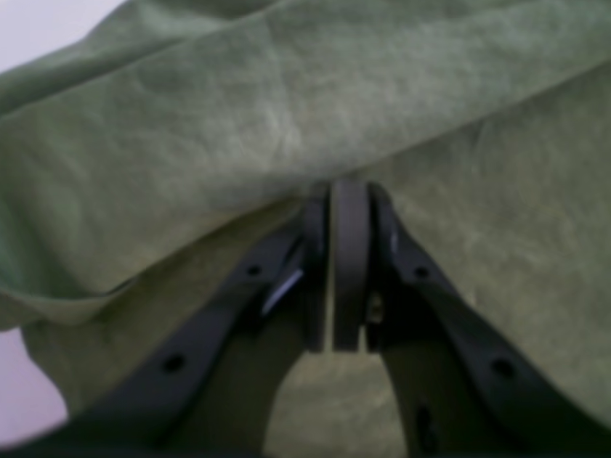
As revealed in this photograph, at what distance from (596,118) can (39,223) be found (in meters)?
0.187

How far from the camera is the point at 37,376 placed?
0.531 feet

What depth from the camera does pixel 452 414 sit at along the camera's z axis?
0.064 meters

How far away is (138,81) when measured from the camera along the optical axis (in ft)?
0.393

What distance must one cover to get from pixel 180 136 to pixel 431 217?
82 millimetres

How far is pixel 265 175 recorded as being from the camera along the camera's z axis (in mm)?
124

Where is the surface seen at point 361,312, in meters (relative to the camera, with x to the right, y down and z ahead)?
(0.014, 0.020, 0.095)

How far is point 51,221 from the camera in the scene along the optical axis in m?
0.132

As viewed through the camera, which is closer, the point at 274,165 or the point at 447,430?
the point at 447,430

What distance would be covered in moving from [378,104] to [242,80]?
4.2 cm

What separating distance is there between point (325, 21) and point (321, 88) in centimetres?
2.0

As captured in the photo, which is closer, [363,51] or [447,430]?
[447,430]

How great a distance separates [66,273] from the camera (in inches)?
5.18

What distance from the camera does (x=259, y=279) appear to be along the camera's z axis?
84mm

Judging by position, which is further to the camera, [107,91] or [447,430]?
[107,91]

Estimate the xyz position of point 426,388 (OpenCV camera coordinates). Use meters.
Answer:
(0.023, 0.031, 0.074)

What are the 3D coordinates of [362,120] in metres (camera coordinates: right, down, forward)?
(0.018, -0.034, 0.122)

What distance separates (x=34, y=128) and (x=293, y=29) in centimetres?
8.2

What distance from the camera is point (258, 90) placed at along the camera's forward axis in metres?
0.124

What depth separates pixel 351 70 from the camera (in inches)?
4.83

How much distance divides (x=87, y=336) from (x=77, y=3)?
0.116 m
